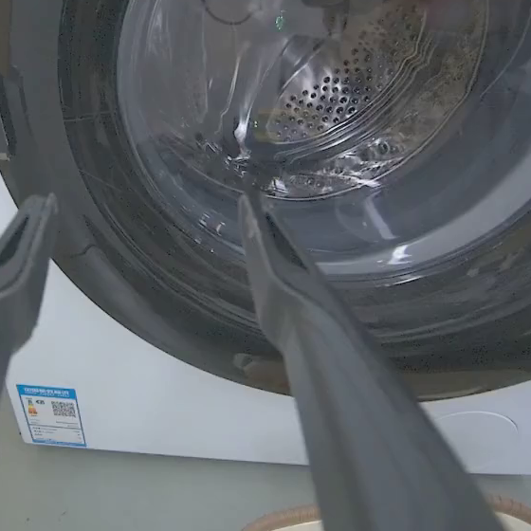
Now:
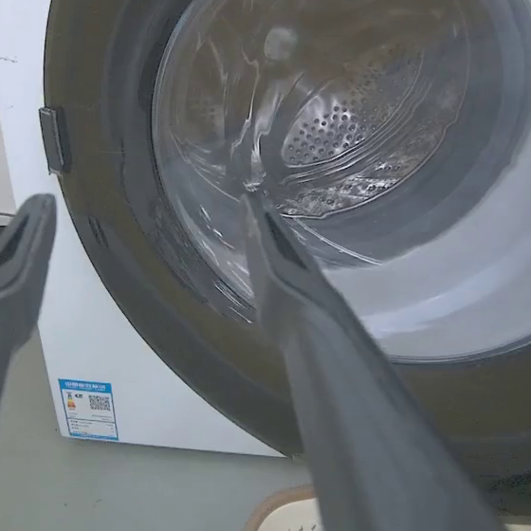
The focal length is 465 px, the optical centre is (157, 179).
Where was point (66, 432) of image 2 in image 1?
[30, 439]
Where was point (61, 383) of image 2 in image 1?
[20, 389]
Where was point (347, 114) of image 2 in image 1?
[338, 85]
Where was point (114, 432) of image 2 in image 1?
[81, 439]
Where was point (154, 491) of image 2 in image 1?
[125, 502]
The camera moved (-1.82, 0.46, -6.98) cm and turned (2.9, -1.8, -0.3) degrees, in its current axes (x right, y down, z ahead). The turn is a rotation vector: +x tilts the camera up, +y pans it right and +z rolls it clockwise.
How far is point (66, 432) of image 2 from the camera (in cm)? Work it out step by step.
In image 1: (30, 439)
Lens distortion: small
Without the rotation = (30, 439) rotated by (-2.9, 1.8, 0.3) degrees = (41, 468)
Disparity in y = 468 - 432 = 36 px
Pixels from centre = 468 - 179 = 289 px
Depth = (focal length × move down - pixels from centre × move ahead) / disparity = (465 × 0.46 - 289 × (-6.98)) / 36 = (213.9 - (-2017.22)) / 36 = 2231.12 / 36 = 62.0 cm
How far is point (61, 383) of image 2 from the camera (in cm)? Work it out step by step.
In image 1: (20, 389)
Lens distortion: small
Without the rotation = (20, 389) rotated by (-2.9, 1.8, 0.3) degrees = (31, 415)
Disparity in y = 415 - 383 = 32 px
Pixels from centre = 415 - 179 = 236 px
Depth = (focal length × move down - pixels from centre × move ahead) / disparity = (465 × 0.46 - 236 × (-6.98)) / 32 = (213.9 - (-1647.28)) / 32 = 1861.18 / 32 = 58.2 cm
